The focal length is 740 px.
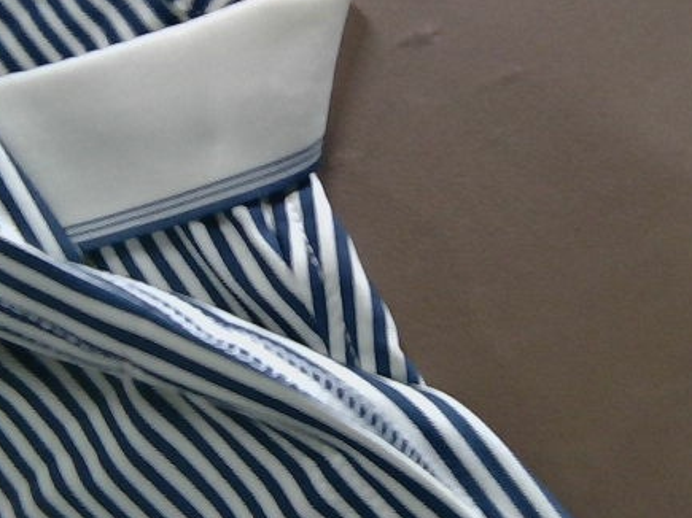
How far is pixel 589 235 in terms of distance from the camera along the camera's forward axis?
0.15 m

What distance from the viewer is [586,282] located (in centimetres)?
15.5

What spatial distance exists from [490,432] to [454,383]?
0.044 ft

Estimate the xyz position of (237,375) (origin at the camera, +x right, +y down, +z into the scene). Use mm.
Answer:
(-21, 23, 143)

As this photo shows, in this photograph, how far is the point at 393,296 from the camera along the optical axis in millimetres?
160

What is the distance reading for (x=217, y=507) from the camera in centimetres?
16.0

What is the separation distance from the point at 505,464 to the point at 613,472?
2.5cm

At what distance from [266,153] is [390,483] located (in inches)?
2.79

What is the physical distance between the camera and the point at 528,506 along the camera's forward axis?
0.485ft

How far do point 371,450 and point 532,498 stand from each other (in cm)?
3.2

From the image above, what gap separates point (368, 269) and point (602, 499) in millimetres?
67

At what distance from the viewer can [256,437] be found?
15.6 cm

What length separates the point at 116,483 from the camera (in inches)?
6.40

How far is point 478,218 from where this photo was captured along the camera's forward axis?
157 mm

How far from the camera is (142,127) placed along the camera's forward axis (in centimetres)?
15.4

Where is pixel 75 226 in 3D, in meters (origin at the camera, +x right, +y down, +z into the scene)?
(-0.060, -0.007, 0.160)

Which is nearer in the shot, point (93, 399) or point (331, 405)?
point (331, 405)

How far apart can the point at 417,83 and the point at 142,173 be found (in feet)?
0.20

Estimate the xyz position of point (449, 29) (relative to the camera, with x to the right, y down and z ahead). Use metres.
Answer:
(0.022, -0.049, 0.155)
